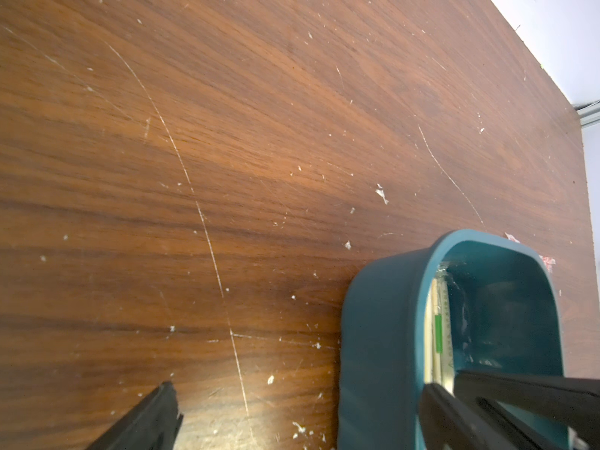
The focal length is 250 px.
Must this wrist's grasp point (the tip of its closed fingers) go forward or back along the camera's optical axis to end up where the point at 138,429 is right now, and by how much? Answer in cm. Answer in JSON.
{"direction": "back", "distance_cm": 2.5}

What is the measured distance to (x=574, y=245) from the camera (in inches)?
18.03

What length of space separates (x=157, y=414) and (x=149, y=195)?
85 millimetres

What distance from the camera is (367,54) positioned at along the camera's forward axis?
219 millimetres

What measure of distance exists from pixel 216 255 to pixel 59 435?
0.086m

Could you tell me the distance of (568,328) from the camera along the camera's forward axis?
1.290ft

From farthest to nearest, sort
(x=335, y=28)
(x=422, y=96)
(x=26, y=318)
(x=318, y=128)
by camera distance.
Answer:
(x=422, y=96) → (x=335, y=28) → (x=318, y=128) → (x=26, y=318)

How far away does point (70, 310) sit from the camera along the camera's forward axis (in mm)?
97

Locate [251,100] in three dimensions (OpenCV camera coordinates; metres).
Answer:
(-0.029, -0.068, 0.154)

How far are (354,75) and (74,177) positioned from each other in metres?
0.193

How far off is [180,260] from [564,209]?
61.9cm

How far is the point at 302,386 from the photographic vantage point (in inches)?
5.60

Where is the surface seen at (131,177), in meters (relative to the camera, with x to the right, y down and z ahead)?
(-0.077, -0.020, 0.116)

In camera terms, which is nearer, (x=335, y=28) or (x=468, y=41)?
(x=335, y=28)

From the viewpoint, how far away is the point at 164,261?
0.383 feet

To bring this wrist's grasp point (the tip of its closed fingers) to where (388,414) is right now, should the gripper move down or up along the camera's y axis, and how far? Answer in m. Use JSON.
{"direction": "down", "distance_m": 0.024}

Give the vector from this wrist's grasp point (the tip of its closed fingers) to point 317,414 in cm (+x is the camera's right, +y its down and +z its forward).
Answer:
(1.1, 4.9, 5.3)

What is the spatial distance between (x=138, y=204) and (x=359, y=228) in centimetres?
13.7

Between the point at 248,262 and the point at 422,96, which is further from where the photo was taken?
the point at 422,96

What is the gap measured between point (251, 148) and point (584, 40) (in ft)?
2.151

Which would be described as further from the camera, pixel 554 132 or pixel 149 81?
pixel 554 132

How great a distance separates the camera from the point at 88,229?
104mm

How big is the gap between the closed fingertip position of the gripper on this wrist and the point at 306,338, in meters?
0.057

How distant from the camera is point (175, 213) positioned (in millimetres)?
123

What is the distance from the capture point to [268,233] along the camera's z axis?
5.77 inches

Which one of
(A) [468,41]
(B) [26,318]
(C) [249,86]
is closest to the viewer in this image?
(B) [26,318]

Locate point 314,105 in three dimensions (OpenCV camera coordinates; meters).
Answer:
(0.010, -0.076, 0.180)
